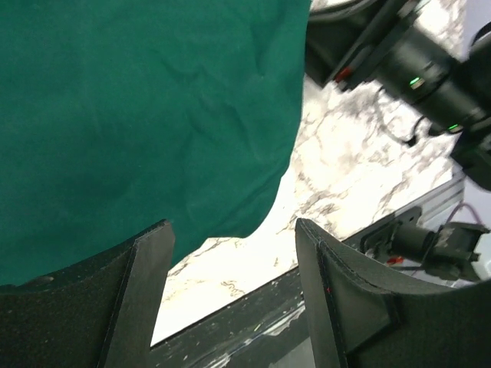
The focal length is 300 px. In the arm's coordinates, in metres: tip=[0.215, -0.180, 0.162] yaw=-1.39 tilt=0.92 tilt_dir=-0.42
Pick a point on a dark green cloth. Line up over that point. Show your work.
Dark green cloth: pixel (149, 111)
Going straight down, the gripper lands at: (165, 198)
Gap right in the image ~ -0.010 m
Gap up in the image ~ 0.061 m
Image right, in the arm's axes = (cos(yaw), sin(yaw)) = (cos(-1.39), sin(-1.39)) = (0.180, -0.984)
Image up, in the arm's axes = (-sin(yaw), cos(yaw)) = (0.984, 0.180)
Move = gap right * image right + gap up * image up = -0.010 * (0.180, -0.984) + 0.061 * (0.984, 0.180) = (0.058, 0.021) m
New position = tip + move = (0.215, -0.180) + (0.058, 0.021) = (0.273, -0.159) m
Distance to move = sqrt(0.058**2 + 0.021**2) = 0.062 m
Lined up before moving (within 0.02 m)? 0.062 >= 0.02, so no
